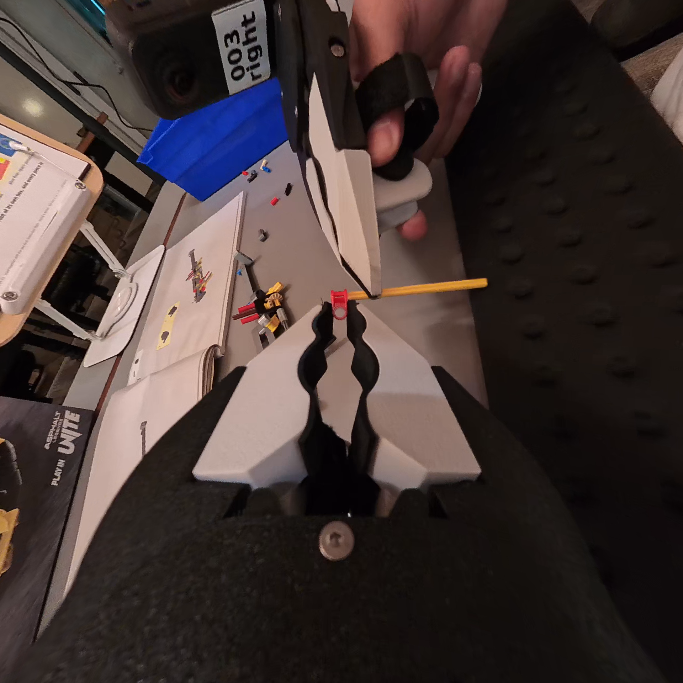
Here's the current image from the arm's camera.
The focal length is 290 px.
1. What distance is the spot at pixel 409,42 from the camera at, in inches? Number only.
5.5
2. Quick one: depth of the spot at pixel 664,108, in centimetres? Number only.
15.0
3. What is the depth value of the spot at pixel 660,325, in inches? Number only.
4.2
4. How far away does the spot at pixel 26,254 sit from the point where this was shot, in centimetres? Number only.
36.6
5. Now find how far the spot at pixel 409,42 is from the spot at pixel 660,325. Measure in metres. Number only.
0.167
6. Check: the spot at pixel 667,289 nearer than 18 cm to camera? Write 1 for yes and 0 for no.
1
